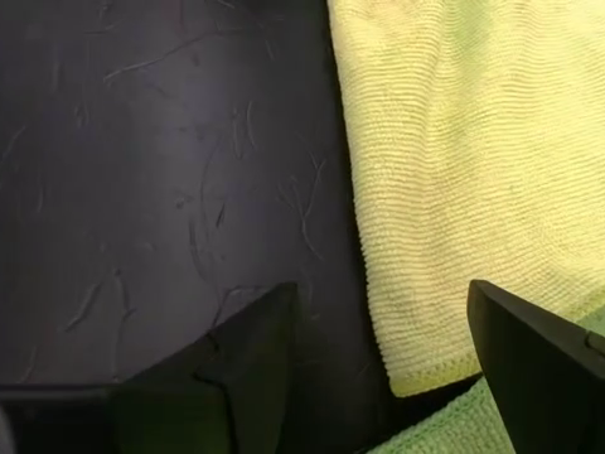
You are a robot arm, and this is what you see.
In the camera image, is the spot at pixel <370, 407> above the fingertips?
No.

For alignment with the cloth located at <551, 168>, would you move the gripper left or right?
Confirmed: right.

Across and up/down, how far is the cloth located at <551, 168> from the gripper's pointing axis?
You'd move 6.3 centimetres to the right and 2.7 centimetres up.

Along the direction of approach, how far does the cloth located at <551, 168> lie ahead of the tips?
4.9 centimetres from the fingertips.

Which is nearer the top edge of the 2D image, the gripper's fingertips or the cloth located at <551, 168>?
The cloth located at <551, 168> is closer to the top edge than the gripper's fingertips.

